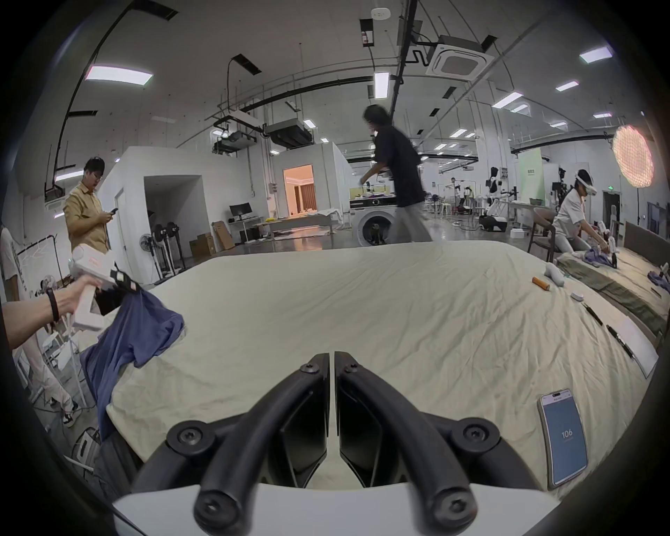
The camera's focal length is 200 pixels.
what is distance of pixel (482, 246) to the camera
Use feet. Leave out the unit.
2.8
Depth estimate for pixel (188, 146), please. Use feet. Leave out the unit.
20.1
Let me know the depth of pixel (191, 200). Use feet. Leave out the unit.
15.4
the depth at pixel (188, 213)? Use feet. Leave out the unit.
15.9
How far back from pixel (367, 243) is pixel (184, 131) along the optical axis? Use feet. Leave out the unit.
9.9
